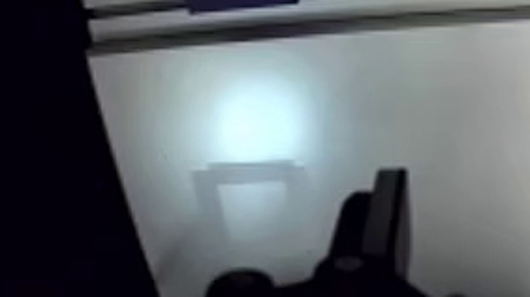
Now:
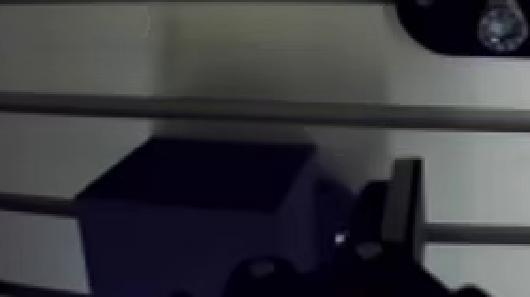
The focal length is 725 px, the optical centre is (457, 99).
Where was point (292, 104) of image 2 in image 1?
out of view
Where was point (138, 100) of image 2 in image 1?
out of view
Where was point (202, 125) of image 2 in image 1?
out of view
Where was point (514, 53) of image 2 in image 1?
out of view
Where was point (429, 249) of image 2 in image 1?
out of view
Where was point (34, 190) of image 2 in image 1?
out of view
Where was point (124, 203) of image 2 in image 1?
out of view
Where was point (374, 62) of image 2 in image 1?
out of view
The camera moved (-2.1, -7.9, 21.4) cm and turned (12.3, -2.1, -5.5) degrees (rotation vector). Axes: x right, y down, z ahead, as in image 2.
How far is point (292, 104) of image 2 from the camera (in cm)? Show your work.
Match in image 1: out of view, so can't triangulate
Estimated depth ≈ 29.3 cm
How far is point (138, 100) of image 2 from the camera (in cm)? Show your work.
Match in image 1: out of view, so can't triangulate
Estimated depth ≈ 29.4 cm
